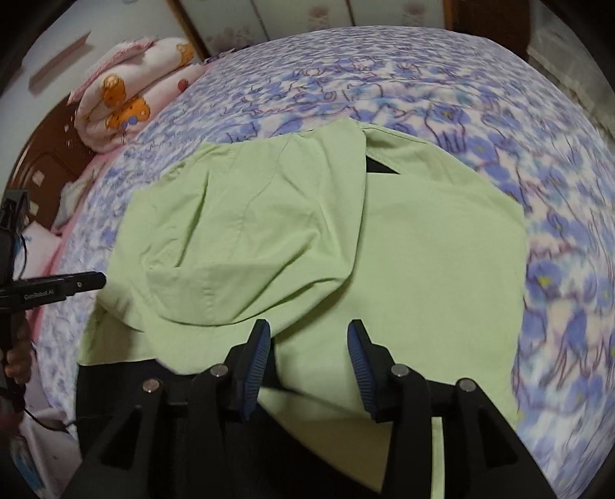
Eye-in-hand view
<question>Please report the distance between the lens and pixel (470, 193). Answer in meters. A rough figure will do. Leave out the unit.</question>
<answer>0.19</answer>
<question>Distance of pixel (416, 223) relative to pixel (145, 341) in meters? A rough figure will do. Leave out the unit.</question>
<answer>0.31</answer>
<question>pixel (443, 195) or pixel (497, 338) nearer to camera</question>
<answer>pixel (497, 338)</answer>
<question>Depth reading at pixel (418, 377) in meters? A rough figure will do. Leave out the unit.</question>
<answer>0.07</answer>
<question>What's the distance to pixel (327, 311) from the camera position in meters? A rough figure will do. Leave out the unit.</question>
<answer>0.18</answer>
